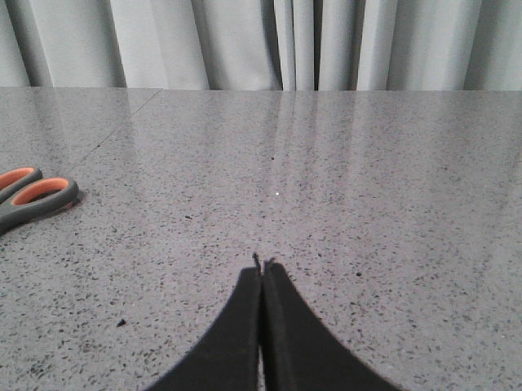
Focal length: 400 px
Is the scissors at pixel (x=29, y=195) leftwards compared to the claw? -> yes
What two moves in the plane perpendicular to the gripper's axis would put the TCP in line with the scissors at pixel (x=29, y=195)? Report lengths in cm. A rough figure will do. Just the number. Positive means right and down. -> [-18, 4]
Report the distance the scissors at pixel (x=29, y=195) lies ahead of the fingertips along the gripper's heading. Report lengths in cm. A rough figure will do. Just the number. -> 19
